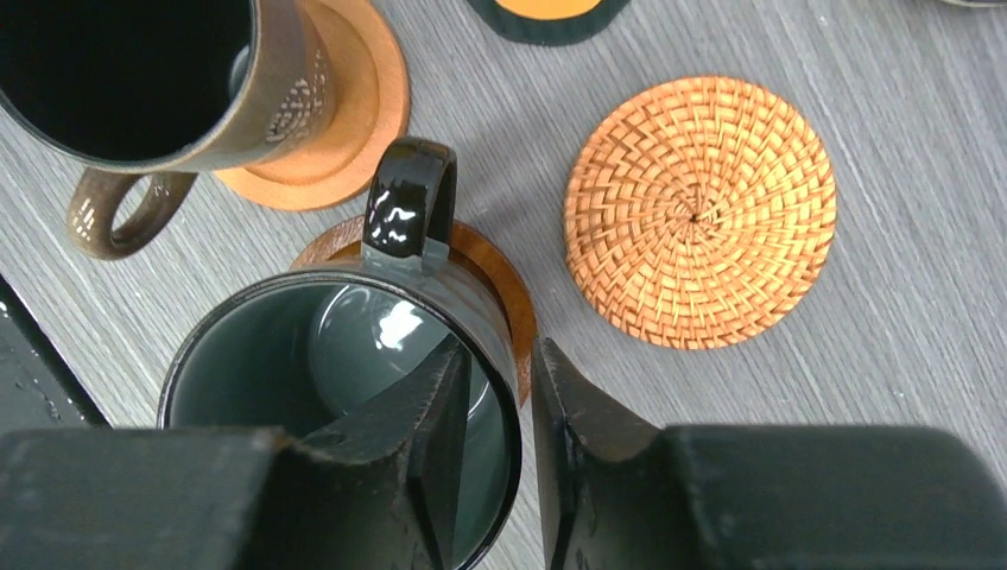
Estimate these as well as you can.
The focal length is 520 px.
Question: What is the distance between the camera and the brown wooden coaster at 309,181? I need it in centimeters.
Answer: 20.2 centimeters, roughly.

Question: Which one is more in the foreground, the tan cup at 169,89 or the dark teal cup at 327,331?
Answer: That's the tan cup.

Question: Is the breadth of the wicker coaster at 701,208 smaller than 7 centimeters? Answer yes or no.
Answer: no

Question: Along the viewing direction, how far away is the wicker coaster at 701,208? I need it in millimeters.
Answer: The depth is 201 millimeters.

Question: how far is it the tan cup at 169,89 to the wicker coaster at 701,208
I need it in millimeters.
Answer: Around 190 millimeters.

